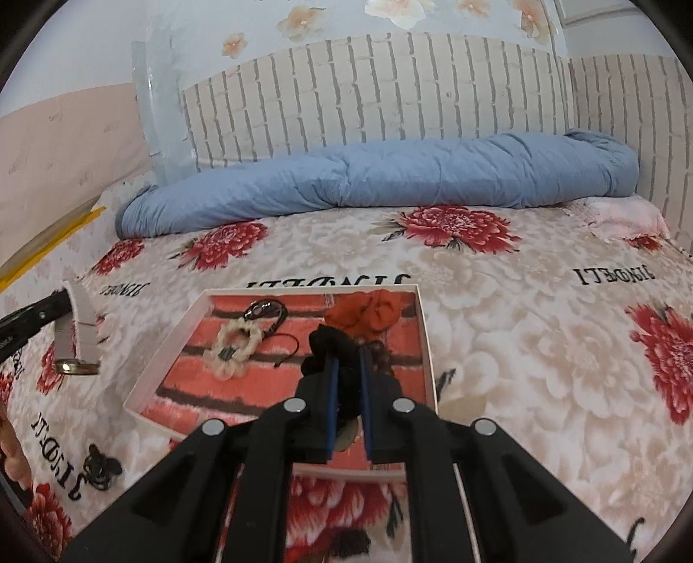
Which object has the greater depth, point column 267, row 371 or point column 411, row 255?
point column 411, row 255

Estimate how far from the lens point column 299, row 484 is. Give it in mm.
182

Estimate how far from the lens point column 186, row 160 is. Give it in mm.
1060

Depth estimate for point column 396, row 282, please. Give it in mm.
409

